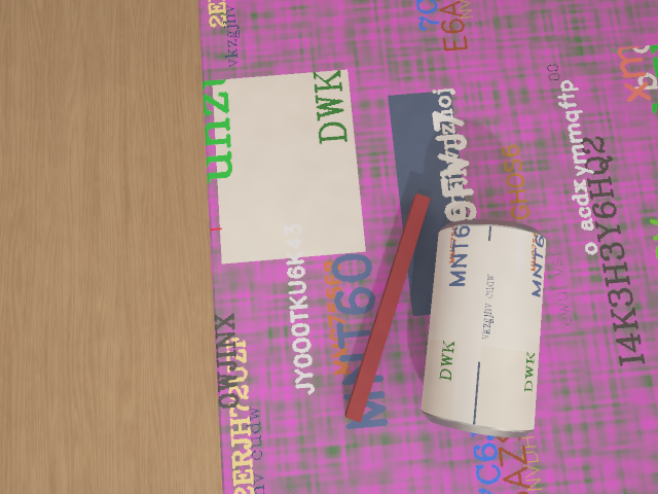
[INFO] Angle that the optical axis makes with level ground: 80 deg
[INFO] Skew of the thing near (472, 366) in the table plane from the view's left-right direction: 82 deg
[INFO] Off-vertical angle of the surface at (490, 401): 87 deg
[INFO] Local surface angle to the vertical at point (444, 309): 29 deg
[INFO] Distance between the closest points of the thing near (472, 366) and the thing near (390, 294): 1.4 cm
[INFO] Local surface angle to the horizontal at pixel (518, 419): 27 deg
